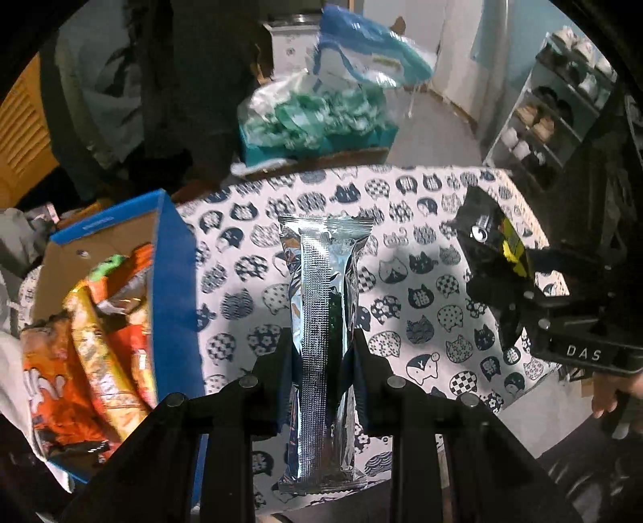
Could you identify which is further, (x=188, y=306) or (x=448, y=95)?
(x=448, y=95)

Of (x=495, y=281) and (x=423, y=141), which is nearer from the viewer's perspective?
(x=495, y=281)

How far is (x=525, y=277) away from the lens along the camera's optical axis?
4.54 inches

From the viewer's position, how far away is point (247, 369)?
0.238 m

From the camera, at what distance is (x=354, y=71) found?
1.103ft

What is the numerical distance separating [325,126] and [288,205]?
190 mm

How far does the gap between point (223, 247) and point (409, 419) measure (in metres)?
0.289

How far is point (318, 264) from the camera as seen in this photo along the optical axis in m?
0.110

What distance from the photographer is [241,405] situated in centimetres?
6.7

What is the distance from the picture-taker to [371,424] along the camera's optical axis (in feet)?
0.213

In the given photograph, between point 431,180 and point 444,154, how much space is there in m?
0.866

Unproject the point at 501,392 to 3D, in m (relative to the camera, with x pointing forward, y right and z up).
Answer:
(0.224, 0.232, -0.156)

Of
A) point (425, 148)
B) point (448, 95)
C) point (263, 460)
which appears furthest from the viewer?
point (448, 95)

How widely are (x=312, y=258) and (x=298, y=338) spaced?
0.118ft

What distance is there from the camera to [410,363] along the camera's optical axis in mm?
265

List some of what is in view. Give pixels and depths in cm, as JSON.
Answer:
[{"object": "blue snack box", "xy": [177, 282], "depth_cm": 22.5}, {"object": "bag-filled crate", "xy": [314, 121], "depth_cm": 37.6}, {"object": "silver foil packet", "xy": [324, 322], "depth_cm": 10.6}]

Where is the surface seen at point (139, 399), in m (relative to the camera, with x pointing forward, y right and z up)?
(0.150, -0.158, -0.112)

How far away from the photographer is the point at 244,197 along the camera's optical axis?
1.093 feet
